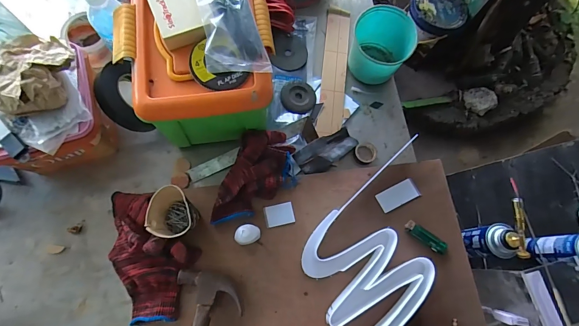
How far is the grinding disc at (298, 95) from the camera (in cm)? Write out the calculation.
Opposite edges: (280, 97), (316, 97)
True size ≈ 7.8 cm
Size in the image = 316 − 280 = 36 px
Focal length ≈ 330 px
Distance from the camera = focal length × true size ÷ size in the image = 330 × 7.8 ÷ 36 = 71.5 cm
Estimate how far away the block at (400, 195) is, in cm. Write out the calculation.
Opposite edges: (379, 205), (415, 186)
True size ≈ 8.0 cm
Size in the image = √((415 − 379)² + (205 − 186)²) = 41 px
Distance from the camera = focal length × true size ÷ size in the image = 330 × 8.0 ÷ 41 = 64.4 cm
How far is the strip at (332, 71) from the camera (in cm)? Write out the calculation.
Opposite edges: (341, 9), (328, 135)
True size ≈ 28.0 cm
Size in the image = √((341 − 328)² + (135 − 9)²) = 127 px
Distance from the camera = focal length × true size ÷ size in the image = 330 × 28.0 ÷ 127 = 72.8 cm
